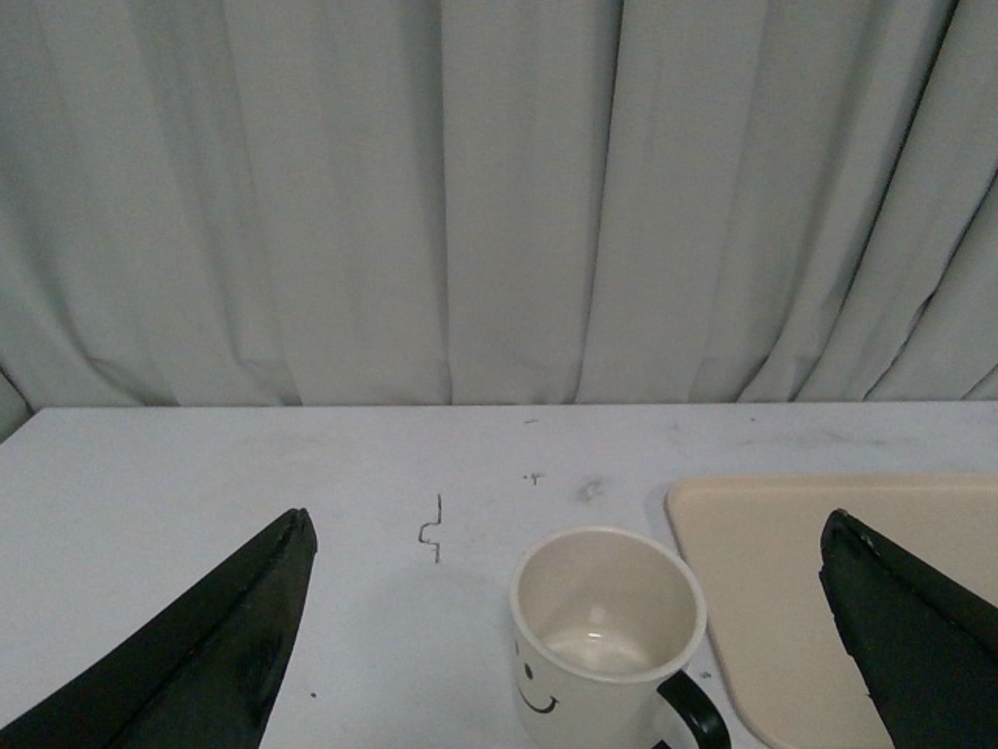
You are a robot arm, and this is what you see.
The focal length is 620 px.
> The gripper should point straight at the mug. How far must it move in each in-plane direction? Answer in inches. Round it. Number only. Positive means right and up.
[2, -9]
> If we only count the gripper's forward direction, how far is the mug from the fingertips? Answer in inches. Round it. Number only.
7
